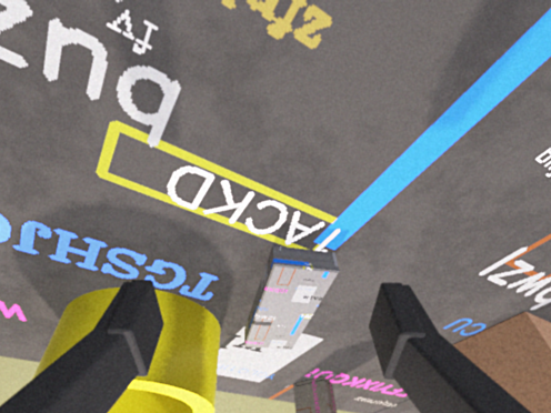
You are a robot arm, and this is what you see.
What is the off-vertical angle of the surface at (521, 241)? 90°
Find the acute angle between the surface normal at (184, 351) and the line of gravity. 90°
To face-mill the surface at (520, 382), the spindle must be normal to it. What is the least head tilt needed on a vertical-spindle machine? 90°
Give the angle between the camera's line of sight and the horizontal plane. 48°
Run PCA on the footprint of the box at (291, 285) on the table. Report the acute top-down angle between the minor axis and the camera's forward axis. 77°
